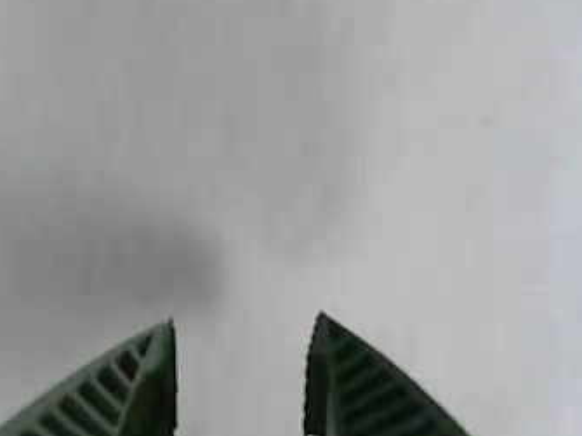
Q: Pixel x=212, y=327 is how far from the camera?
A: 14.5cm
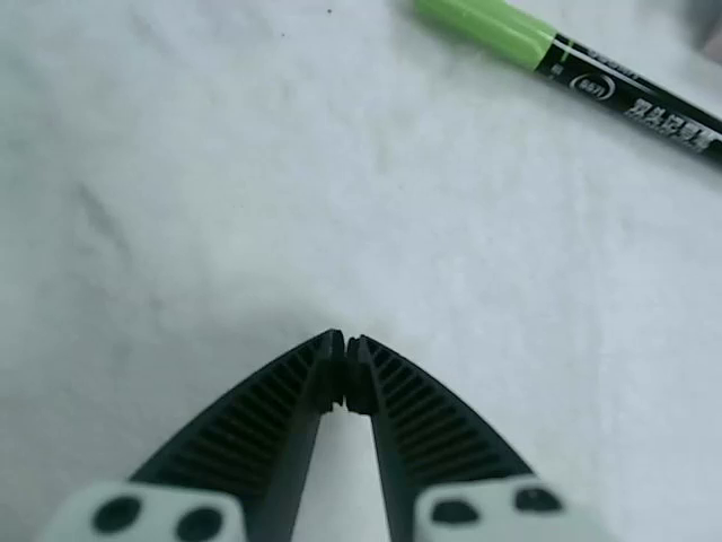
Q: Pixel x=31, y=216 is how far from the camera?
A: 14.1cm
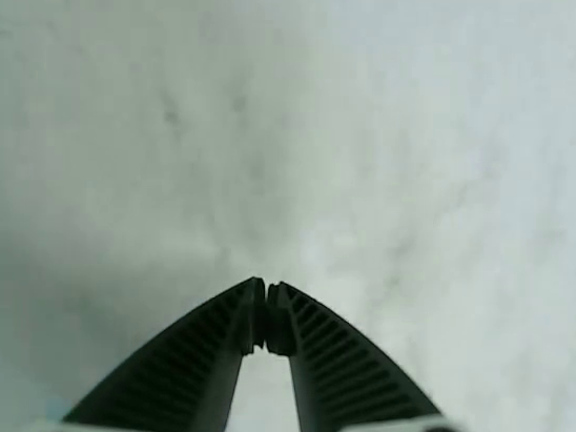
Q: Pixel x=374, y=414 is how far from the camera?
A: 8.7cm
